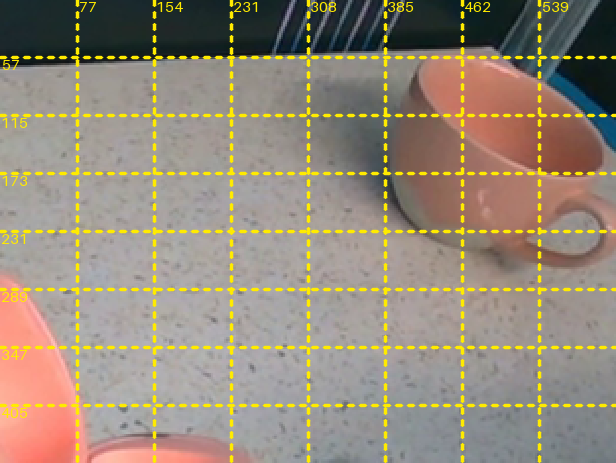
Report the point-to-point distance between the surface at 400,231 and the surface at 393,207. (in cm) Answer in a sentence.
I'd say 2 centimetres.
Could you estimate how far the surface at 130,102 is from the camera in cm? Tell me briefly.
56 centimetres or so.
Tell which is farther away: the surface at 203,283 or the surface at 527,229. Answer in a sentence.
The surface at 527,229 is further away.
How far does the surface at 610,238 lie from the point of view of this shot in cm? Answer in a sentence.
I'd estimate 52 centimetres.
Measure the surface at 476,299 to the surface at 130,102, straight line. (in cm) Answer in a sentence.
They're about 24 centimetres apart.
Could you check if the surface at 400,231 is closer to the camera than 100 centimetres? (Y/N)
Y
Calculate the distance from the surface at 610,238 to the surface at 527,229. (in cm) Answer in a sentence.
I get 5 centimetres.
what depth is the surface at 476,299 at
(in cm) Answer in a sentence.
Its depth is about 54 centimetres.
